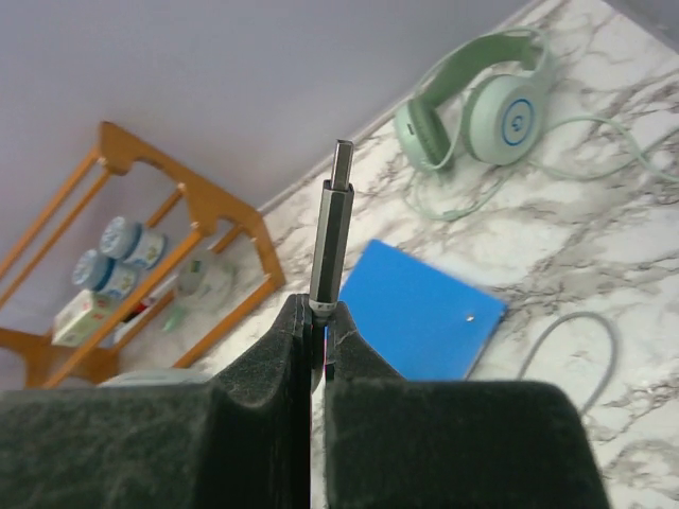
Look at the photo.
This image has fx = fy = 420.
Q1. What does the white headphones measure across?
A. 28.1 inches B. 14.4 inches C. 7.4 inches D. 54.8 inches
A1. C. 7.4 inches

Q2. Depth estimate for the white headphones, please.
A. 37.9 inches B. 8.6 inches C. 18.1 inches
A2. C. 18.1 inches

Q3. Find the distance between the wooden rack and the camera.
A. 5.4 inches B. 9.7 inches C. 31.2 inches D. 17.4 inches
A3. C. 31.2 inches

